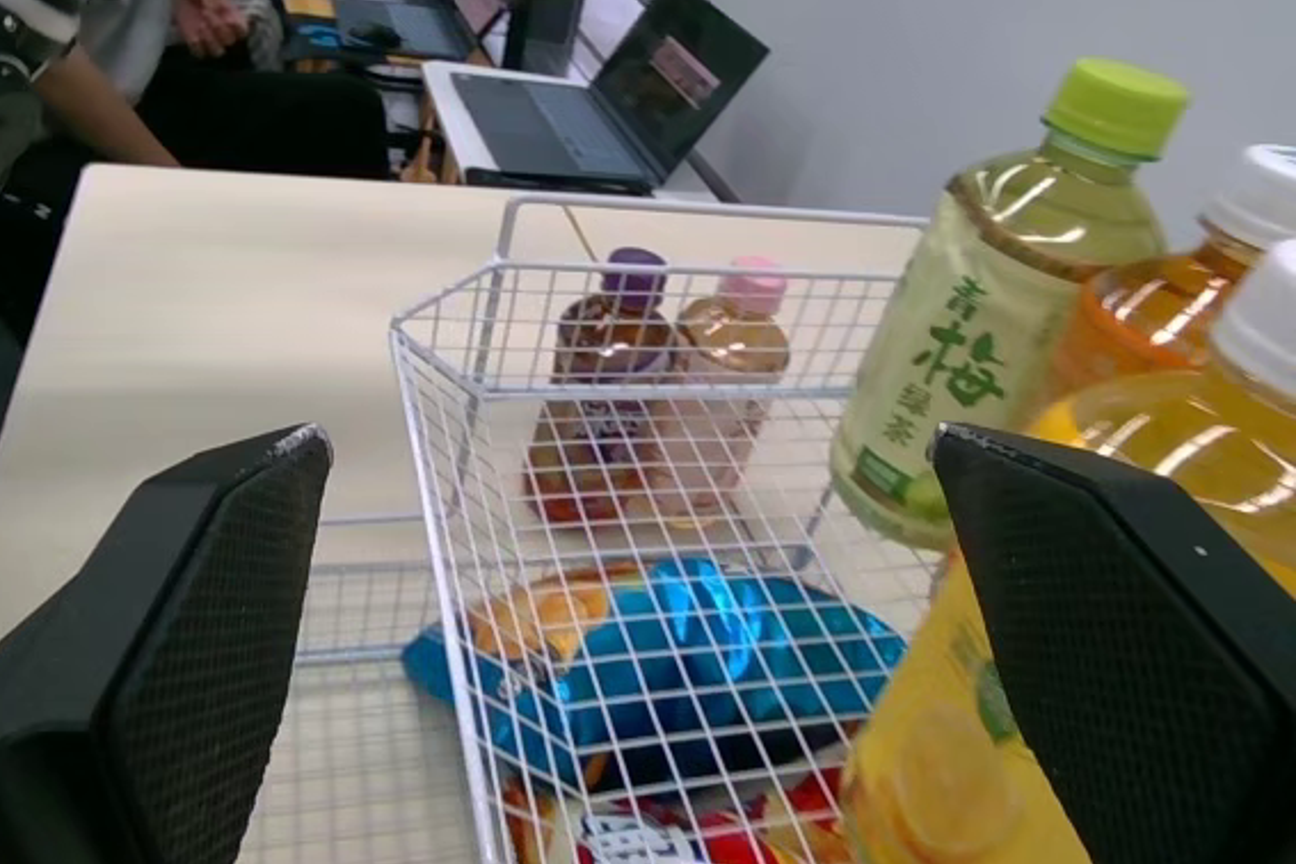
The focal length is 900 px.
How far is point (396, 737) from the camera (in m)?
0.393
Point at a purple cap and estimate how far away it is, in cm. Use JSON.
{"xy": [638, 291], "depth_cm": 42.3}
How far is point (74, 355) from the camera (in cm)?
54.2
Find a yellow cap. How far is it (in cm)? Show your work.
Location: (1116, 104)
Endpoints: (1064, 82), (1173, 129)
Apparent size = √((1173 - 1064)² + (129 - 82)²) = 119 px
True size ≈ 2.9 cm
Depth = focal length × true size / apparent size = 900 × 2.9 / 119 = 21.9 cm
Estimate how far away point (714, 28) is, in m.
1.236
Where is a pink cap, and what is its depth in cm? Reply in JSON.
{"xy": [755, 291], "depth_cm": 46.2}
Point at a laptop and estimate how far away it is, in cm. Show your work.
Location: (618, 136)
Endpoints: (496, 159), (756, 42)
Apparent size = √((756 - 496)² + (159 - 42)²) = 285 px
True size ≈ 38.3 cm
Depth = focal length × true size / apparent size = 900 × 38.3 / 285 = 120.9 cm
